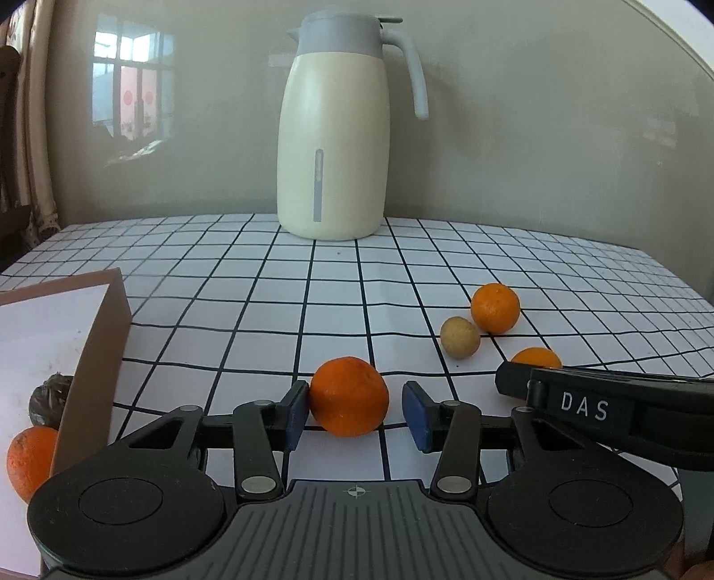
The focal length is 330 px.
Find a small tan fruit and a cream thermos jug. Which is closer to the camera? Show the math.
Small tan fruit: pixel (459, 335), depth ≈ 20.6 cm
Cream thermos jug: pixel (333, 134), depth ≈ 31.2 cm
Depths: 20.6 < 31.2
Closer: small tan fruit
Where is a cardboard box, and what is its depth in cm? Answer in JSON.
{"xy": [70, 315], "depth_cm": 18.5}
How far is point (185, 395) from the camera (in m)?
0.17
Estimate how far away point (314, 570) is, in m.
0.04
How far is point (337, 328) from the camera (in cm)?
23.8
